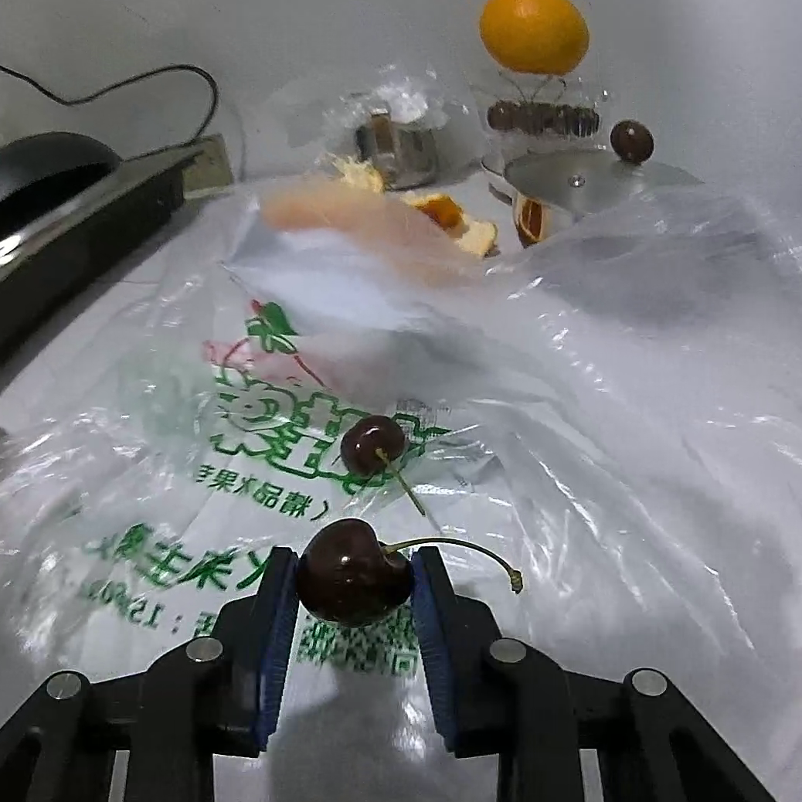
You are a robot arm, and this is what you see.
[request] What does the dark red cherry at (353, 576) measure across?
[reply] Around 2.7 centimetres across.
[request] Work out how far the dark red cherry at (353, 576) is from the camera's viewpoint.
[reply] Approximately 10.8 centimetres.
